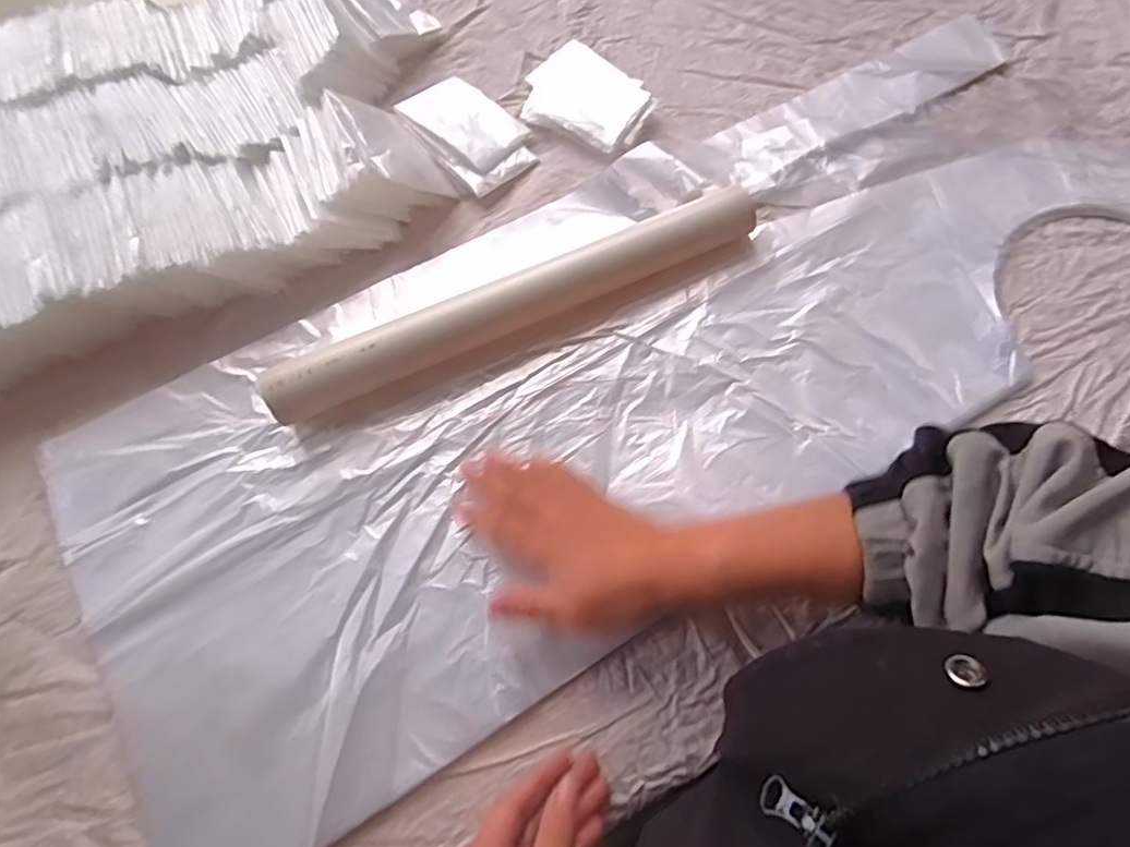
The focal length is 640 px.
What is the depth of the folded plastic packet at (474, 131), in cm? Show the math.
Opposite edges: (431, 86), (515, 179)
Real size ≈ 10.5 cm
Size in pixels = √((515 − 431)² + (179 − 86)²) = 125 px
Depth = focal length × real size / size in pixels = 640 × 10.5 / 125 = 53.8 cm
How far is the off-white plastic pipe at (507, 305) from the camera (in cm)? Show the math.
Opposite edges: (265, 403), (755, 209)
Real size ≈ 37.8 cm
Size in pixels = √((755 − 265)² + (403 − 209)²) = 527 px
Depth = focal length × real size / size in pixels = 640 × 37.8 / 527 = 45.9 cm
